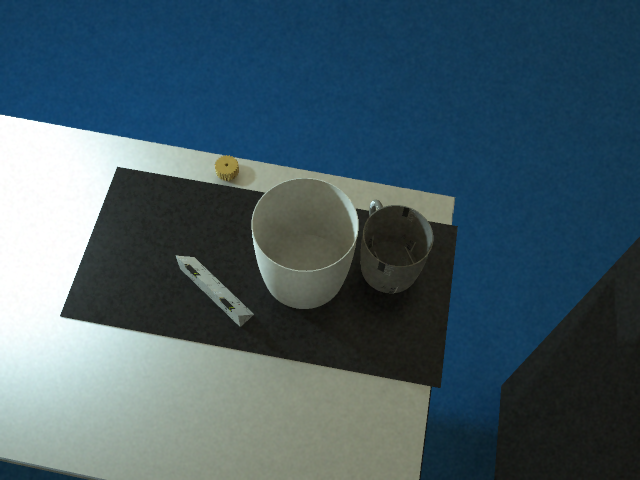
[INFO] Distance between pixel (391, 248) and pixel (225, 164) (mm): 292
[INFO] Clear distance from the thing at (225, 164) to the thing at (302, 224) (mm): 133
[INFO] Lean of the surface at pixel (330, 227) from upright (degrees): 6
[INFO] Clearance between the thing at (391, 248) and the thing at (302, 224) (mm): 11
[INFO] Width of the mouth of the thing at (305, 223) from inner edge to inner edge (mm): 136
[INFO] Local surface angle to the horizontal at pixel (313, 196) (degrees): 89
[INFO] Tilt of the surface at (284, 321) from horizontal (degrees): 0
